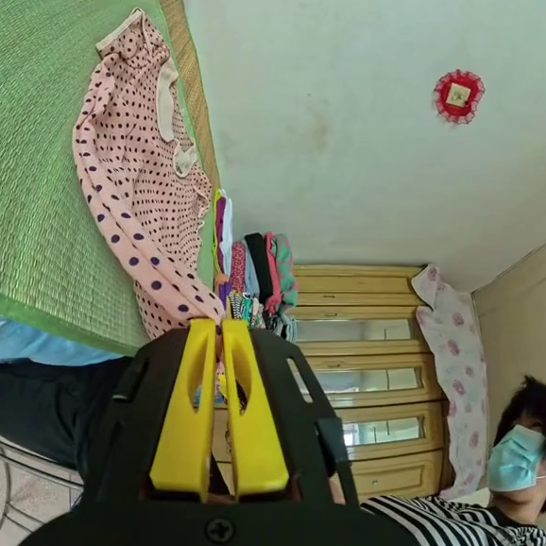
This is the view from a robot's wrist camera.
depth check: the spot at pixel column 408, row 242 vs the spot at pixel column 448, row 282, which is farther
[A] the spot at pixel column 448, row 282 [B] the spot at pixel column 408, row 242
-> [A]
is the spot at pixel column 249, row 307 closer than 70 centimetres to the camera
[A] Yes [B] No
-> [B]
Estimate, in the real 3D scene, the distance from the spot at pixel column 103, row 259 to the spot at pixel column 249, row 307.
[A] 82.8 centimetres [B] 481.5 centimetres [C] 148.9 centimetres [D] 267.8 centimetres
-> [A]
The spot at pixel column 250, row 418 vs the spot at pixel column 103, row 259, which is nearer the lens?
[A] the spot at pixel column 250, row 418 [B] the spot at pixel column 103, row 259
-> [A]
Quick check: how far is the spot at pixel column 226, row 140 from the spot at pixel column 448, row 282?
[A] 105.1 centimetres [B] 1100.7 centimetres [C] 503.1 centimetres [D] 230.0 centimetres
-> [D]
